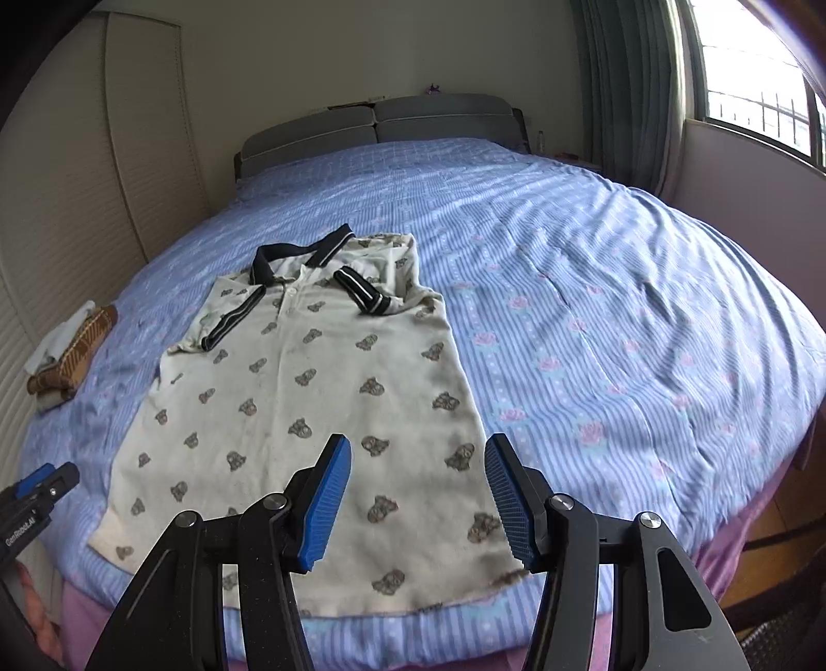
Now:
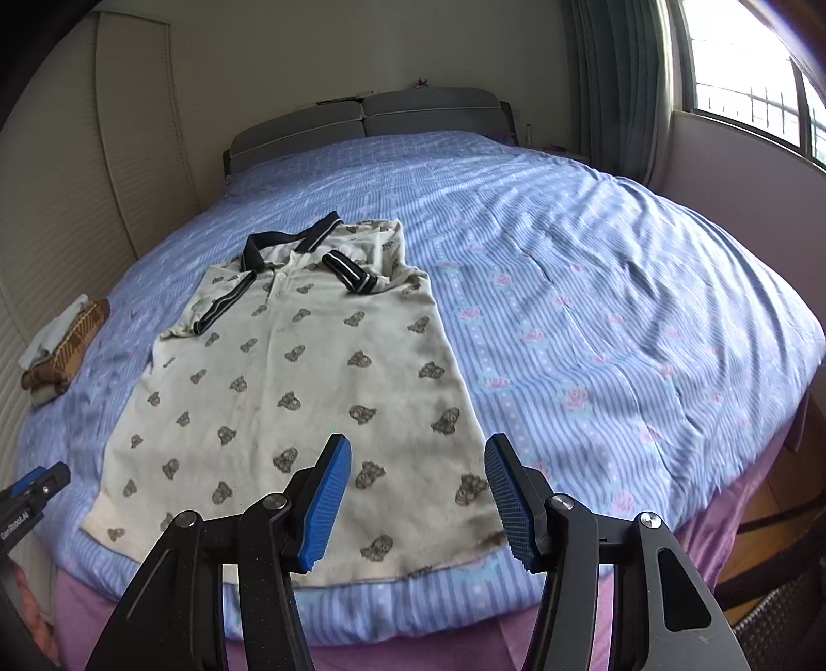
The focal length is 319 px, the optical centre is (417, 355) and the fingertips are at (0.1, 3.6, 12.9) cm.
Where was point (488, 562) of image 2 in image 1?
[498, 599]
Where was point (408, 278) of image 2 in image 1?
[422, 300]
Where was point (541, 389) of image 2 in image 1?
[556, 423]
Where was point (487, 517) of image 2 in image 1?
[499, 555]
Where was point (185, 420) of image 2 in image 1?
[193, 441]
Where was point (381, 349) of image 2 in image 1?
[394, 376]
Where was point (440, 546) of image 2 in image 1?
[451, 583]
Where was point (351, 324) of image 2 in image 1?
[364, 348]
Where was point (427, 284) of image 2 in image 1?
[442, 307]
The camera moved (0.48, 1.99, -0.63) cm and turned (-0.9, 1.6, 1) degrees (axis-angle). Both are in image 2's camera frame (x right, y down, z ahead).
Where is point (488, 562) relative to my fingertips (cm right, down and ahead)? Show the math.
Same point in image 1: (498, 599)
Lens distortion: too large to triangulate
Depth ≈ 14.3 cm
Right of the camera ≈ 3.8 cm
Down from the camera ≈ 11.2 cm
Offset = (right, down, depth) - fingertips = (3.8, 11.2, 14.3) - (0.1, 3.6, 12.9) = (3.7, 7.6, 1.4) cm
Is that point where the fingertips would close? no
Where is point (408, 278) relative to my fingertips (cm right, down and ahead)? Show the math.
Same point in image 1: (422, 300)
Lens distortion: small
With the camera's turn undone = (422, 300) rotated by (0.9, -1.6, -1) degrees = (412, 295)
Disparity in y = 295 - 278 = 17 px
Pixels from centre = 295 - 355 = -60 px
Depth = (focal length × move down - pixels from centre × move ahead) / disparity = (319 × 1.99 - (-60) × (-0.63)) / 17 = (634.81 - 37.8) / 17 = 597.01 / 17 = 35.1 cm
Right of the camera = (x - centre x) × depth / focal length = (408 - 417) × 35.1 / 319 = -1.0 cm
Down from the camera = (y - centre y) × depth / focal length = (278 - 355) × 35.1 / 319 = -8.5 cm
Offset = (right, down, depth) - fingertips = (-1.0, -8.5, 35.1) - (0.1, 3.6, 12.9) = (-1.1, -12.1, 22.2) cm
Is that point where the fingertips would close? no
